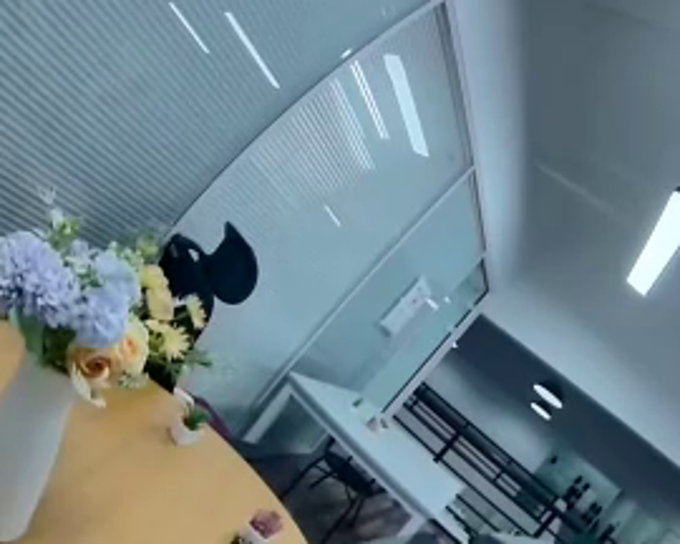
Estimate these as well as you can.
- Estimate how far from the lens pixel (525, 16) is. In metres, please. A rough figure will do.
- 1.74m
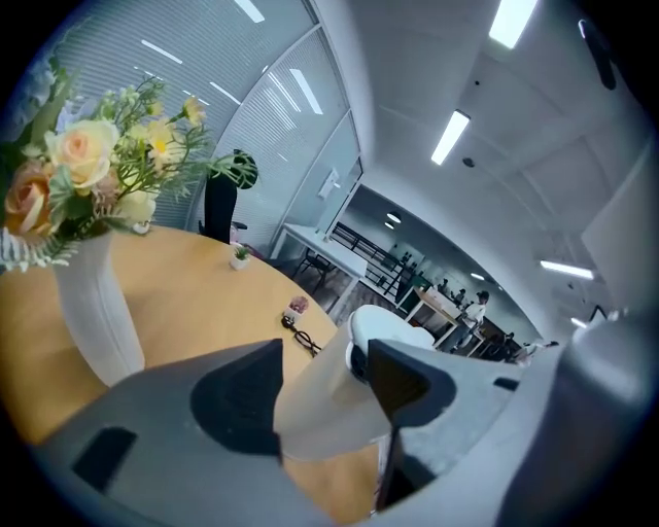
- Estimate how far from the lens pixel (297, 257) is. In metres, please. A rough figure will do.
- 2.90m
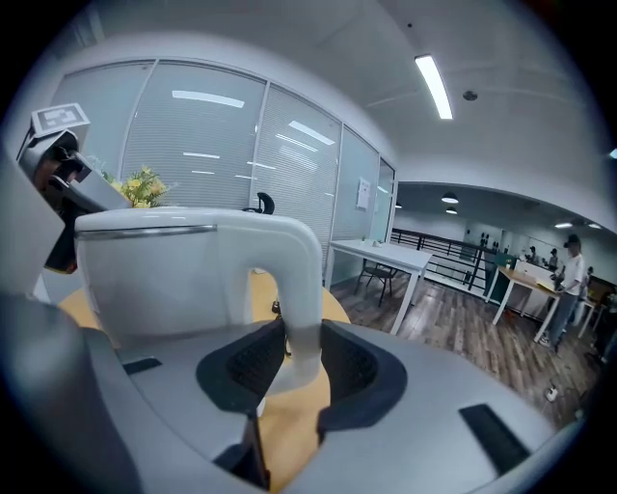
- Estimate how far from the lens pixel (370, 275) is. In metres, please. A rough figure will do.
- 1.99m
